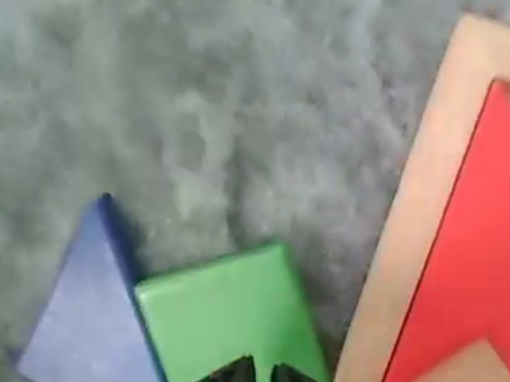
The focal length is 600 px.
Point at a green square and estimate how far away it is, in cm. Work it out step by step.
Pixel: (221, 314)
Edges: (156, 356), (309, 310)
Size in pixels = √((309 − 156)² + (356 − 310)²) = 160 px
Real size ≈ 3.7 cm
Distance from the camera = focal length × real size / size in pixels = 600 × 3.7 / 160 = 13.9 cm
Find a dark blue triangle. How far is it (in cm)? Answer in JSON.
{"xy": [88, 324], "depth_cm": 13.9}
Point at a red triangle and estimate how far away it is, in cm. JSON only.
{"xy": [508, 284], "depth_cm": 13.0}
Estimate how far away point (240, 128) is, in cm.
13.7
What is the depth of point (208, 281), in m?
0.133
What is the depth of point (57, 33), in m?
0.136
